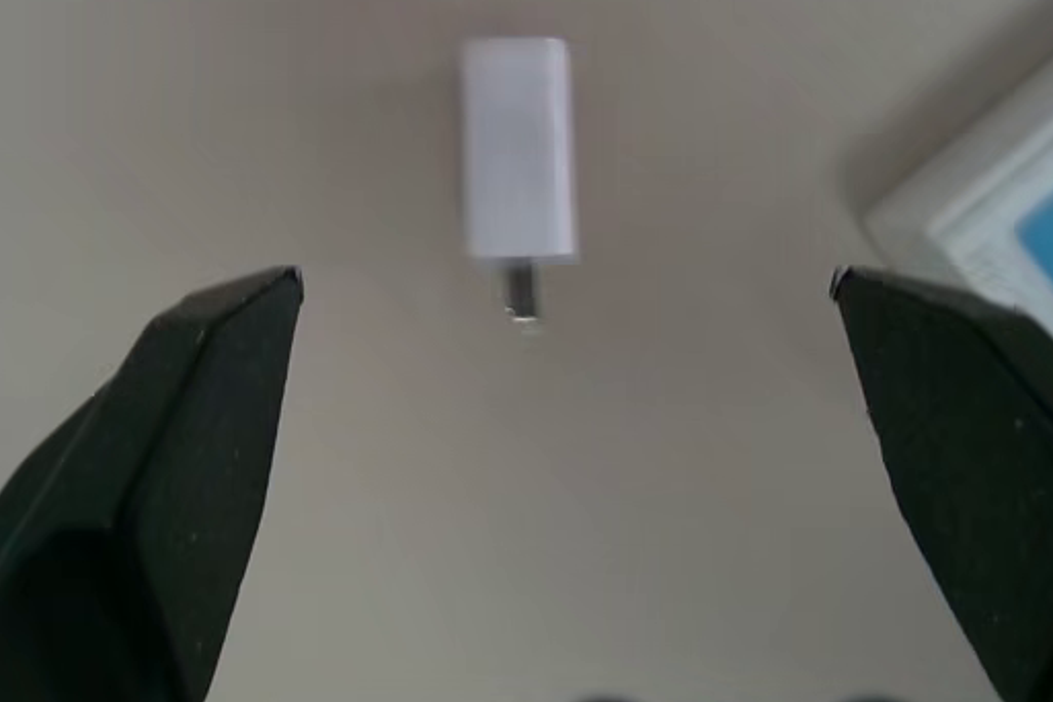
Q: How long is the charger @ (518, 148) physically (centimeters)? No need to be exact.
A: ~7 centimetres
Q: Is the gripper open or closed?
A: It is open.
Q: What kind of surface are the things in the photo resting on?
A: They are on a plain, greyish-beige surface.
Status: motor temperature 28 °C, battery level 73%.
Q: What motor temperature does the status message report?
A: 28 °C
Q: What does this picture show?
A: A small white rectangular object with a metal connector-like tip lies on a plain surface between two dark gripper fingers, with part of a white and blue box-like object at the right edge.
